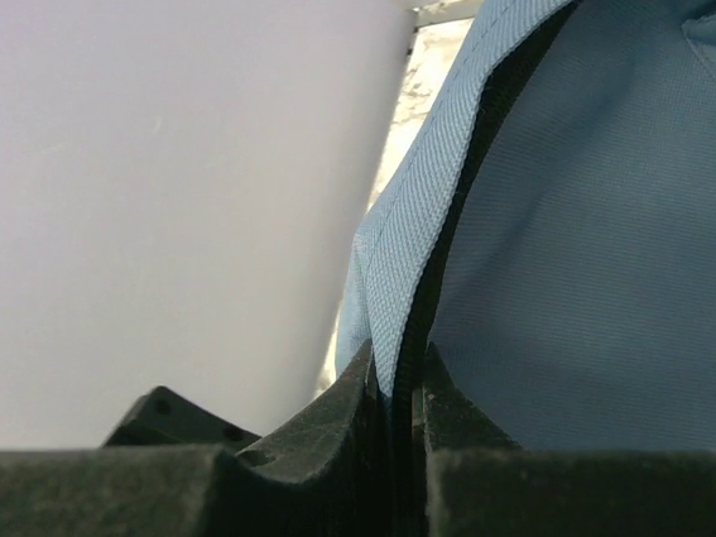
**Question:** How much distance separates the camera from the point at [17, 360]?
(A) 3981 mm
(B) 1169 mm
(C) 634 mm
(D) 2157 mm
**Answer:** C

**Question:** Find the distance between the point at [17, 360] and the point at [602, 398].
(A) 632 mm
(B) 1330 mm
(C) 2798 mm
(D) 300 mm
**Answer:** A

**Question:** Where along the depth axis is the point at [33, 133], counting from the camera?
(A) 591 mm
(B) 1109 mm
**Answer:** A

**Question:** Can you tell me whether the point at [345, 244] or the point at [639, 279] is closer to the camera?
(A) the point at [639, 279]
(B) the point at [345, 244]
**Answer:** A

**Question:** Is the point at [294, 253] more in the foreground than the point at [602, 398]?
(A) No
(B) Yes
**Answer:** A

